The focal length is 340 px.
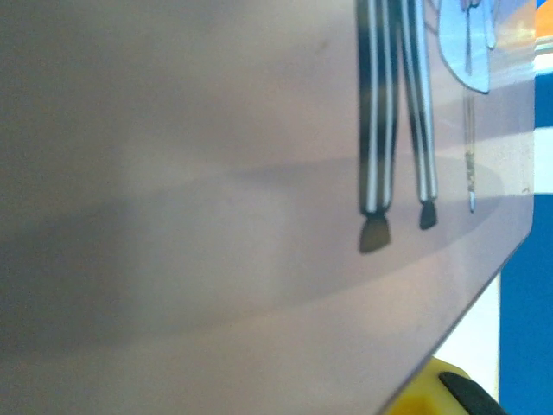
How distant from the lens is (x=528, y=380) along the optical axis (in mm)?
486

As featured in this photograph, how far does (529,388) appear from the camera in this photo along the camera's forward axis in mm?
484

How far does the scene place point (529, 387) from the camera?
48.5 centimetres

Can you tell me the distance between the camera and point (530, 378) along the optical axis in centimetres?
48.6

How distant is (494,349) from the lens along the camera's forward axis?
1.634 ft

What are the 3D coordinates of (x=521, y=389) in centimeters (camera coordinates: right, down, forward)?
(35.4, 26.4, 48.8)

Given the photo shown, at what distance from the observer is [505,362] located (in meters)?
0.503

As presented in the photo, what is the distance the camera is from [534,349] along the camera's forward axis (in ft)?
1.610

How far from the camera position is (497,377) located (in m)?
0.497

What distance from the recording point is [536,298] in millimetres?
502
